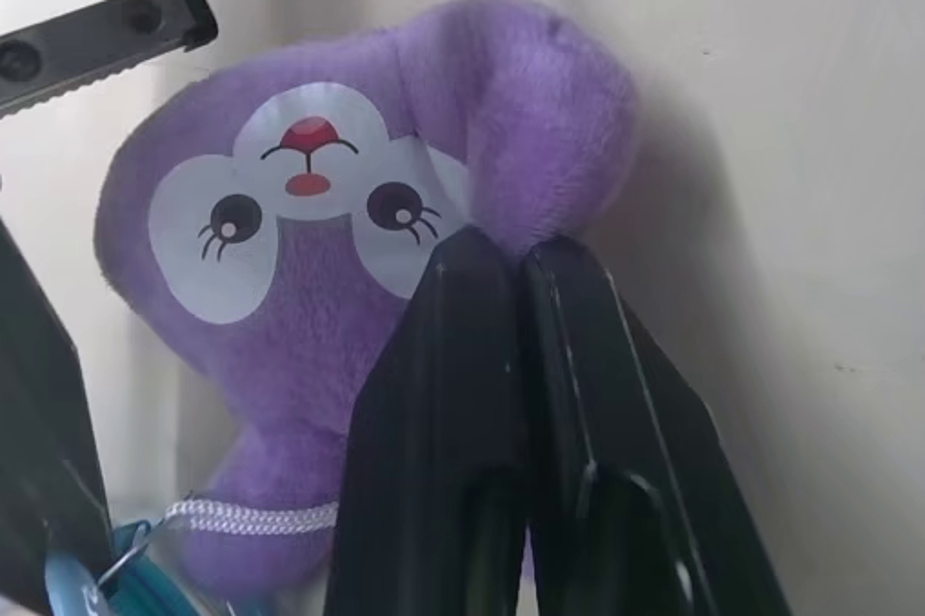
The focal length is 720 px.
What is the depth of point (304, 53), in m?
0.13
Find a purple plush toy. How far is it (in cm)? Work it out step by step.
Location: (277, 211)
Edges: (191, 364), (523, 0)
Apparent size = sqrt((523 - 191)**2 + (364 - 0)**2) = 493 px
True size ~ 7.8 cm
Depth = focal length * true size / apparent size = 720 * 7.8 / 493 = 11.4 cm
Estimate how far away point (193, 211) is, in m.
0.12
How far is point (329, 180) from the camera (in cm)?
11.6
